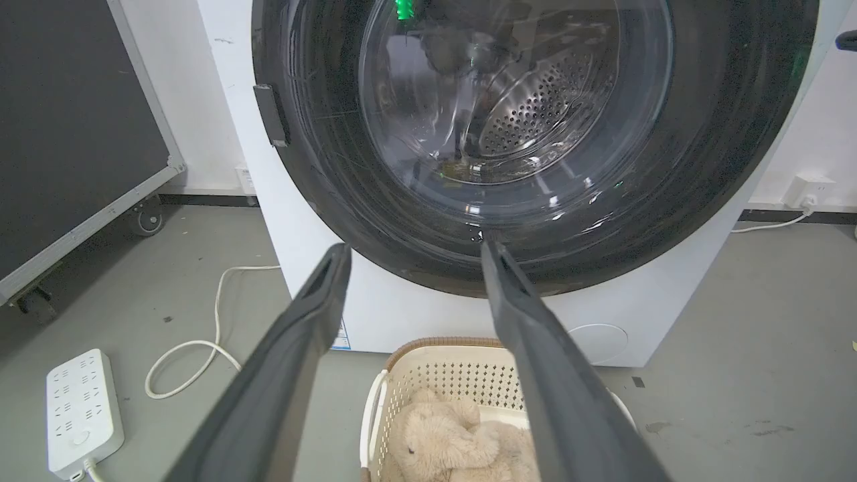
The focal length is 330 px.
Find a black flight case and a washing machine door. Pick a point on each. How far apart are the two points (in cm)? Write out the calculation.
Black flight case: at (66, 133), depth ≈ 68.7 cm
Washing machine door: at (703, 167), depth ≈ 31.1 cm
Difference in the image plane ≈ 109.6 cm
Depth difference = 68.7 - 31.1 = 37.6 cm
Total distance = √(difference in the image plane² + depth difference²) = √(109.6² + 37.6²) = 115.9 cm
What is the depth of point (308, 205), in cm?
42.2
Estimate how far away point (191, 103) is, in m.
0.916
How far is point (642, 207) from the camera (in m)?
0.349
